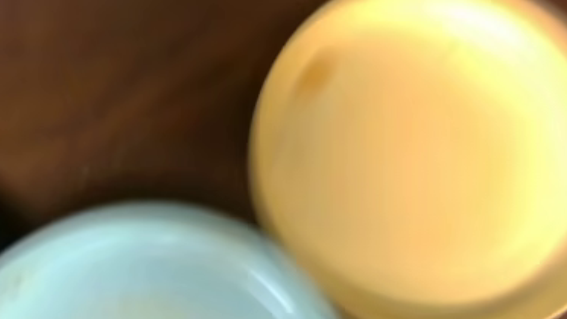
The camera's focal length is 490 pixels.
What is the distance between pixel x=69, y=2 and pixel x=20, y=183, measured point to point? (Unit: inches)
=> 4.1
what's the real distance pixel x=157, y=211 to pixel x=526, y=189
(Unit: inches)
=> 7.7
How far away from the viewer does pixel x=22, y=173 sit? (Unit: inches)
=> 9.7
